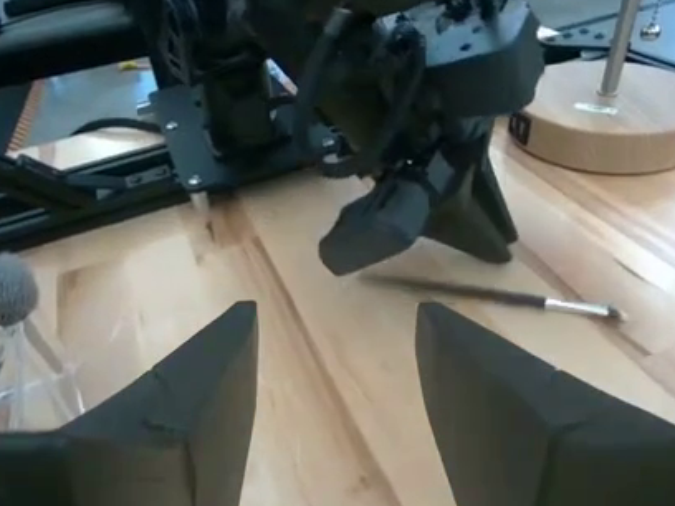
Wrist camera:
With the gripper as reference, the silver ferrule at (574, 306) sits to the right.
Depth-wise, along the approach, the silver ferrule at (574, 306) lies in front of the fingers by 16.1 cm.
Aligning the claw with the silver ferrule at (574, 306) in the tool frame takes 14.2 cm right and 8.3 cm down.
